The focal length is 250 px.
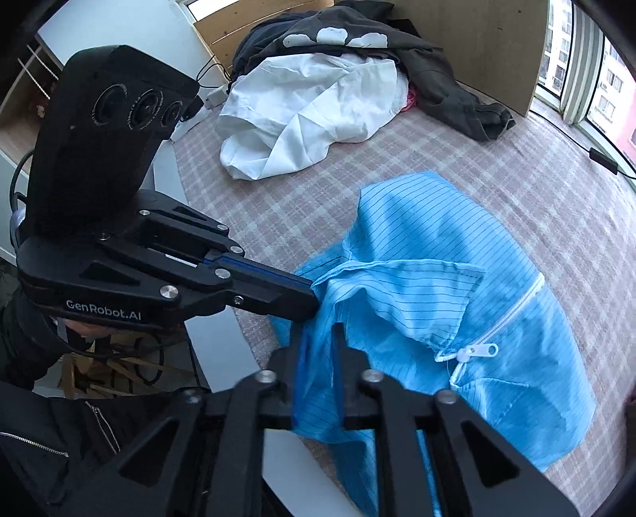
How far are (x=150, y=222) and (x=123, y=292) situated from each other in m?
0.054

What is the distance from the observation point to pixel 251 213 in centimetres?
31.1

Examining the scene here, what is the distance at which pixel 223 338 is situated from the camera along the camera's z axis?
0.253 metres

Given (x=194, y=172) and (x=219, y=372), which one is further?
(x=194, y=172)

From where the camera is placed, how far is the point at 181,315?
7.9cm

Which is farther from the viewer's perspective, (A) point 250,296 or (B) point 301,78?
(B) point 301,78

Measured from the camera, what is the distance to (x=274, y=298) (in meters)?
0.110

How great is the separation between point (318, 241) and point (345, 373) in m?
0.190

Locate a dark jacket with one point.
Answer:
(398, 52)

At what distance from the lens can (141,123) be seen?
78 millimetres

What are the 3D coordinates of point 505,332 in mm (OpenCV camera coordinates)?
(139, 51, 136)

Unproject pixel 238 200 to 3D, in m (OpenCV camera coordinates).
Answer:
(-0.113, -0.092, 0.330)

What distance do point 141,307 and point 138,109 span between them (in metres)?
0.084

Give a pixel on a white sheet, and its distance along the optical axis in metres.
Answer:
[313, 119], 0.276 metres

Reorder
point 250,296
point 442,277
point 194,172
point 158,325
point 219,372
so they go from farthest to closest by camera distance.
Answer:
point 194,172, point 219,372, point 442,277, point 250,296, point 158,325

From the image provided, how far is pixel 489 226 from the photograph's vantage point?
0.165 m

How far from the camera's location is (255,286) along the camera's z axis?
0.110 metres

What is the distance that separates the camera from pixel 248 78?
287 millimetres

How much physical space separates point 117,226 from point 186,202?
335 mm
